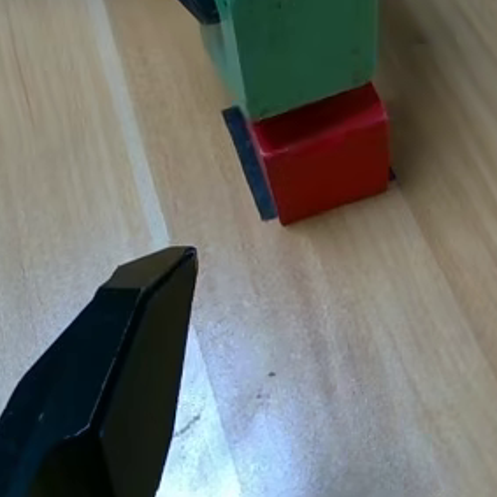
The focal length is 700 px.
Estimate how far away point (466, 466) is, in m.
0.190
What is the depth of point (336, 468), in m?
0.193
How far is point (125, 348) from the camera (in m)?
0.092
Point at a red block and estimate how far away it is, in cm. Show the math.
Pixel: (325, 150)
Opposite edges: (264, 175), (389, 134)
Apparent size = √((389 − 264)² + (175 − 134)²) = 132 px
Physical size ≈ 4.1 cm
Depth = focal length × physical size ÷ apparent size = 700 × 4.1 ÷ 132 = 21.7 cm
